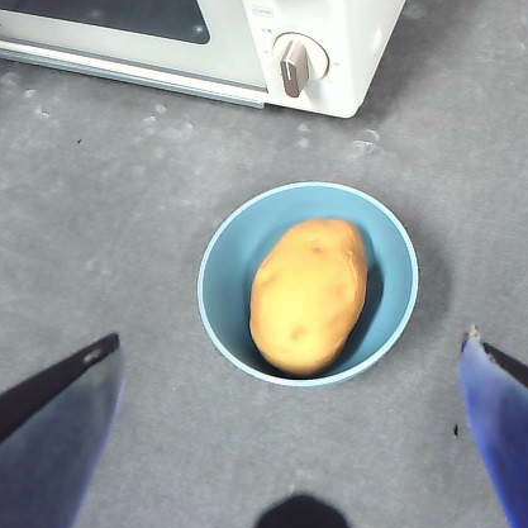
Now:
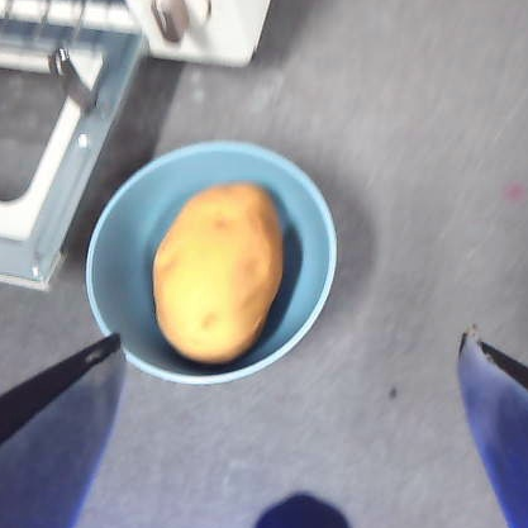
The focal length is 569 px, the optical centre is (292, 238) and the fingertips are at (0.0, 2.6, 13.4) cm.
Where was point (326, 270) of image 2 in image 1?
[407, 302]
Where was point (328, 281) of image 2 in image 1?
[407, 312]
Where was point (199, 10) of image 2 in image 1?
[318, 69]
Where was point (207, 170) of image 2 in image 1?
[307, 204]
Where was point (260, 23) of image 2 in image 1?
[367, 84]
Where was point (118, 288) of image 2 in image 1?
[221, 297]
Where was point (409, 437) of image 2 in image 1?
[468, 473]
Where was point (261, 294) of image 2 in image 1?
[345, 316]
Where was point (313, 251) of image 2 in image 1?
[394, 286]
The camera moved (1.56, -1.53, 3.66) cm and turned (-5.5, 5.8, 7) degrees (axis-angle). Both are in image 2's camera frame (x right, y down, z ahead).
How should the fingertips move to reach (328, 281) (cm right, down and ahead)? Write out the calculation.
Same point in image 1: (407, 312)
Lens distortion: small
Without the rotation = (407, 312) rotated by (5.5, -5.8, -7) degrees = (352, 246)
Shift in y = 246 − 281 = -35 px
Pixels from centre = 246 − 238 = 8 px
Depth = (focal length × move down − pixels from centre × move ahead) / shift = (569 × (-1.53) − 8 × 3.66) / (-35) = (-870.57 − 29.28) / (-35) = -899.85 / (-35) = 25.7 cm
Right of the camera = (x − centre x) × depth / focal length = (328 − 292) × 25.7 / 569 = 1.6 cm
Down from the camera = (y − centre y) × depth / focal length = (281 − 238) × 25.7 / 569 = 1.9 cm
Offset = (right, down, depth) − fingertips = (1.6, 1.9, 25.7) − (0.0, 2.6, 13.4) = (1.6, -0.7, 12.3) cm
If I closed now, would that point be between the fingertips? no
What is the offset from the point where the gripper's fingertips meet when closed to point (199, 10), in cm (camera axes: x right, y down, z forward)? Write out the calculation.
Same point in image 1: (318, 69)
Lens distortion: small
Without the rotation = (318, 69) rotated by (5.5, -5.8, -7) degrees = (235, 9)
Shift in x = 235 − 199 = 36 px
Pixels from centre = 235 − 292 = -57 px
Depth = (focal length × move right − pixels from centre × move ahead) / shift = (569 × 1.56 − (-57) × 3.66) / 36 = (887.64 − (-208.62)) / 36 = 1096.26 / 36 = 30.5 cm
Right of the camera = (x − centre x) × depth / focal length = (199 − 292) × 30.5 / 569 = -5.0 cm
Down from the camera = (y − centre y) × depth / focal length = (10 − 238) × 30.5 / 569 = -12.2 cm
Offset = (right, down, depth) − fingertips = (-5.0, -12.2, 30.5) − (0.0, 2.6, 13.4) = (-5.0, -14.8, 17.1) cm
If I closed now, would that point be between the fingertips? no
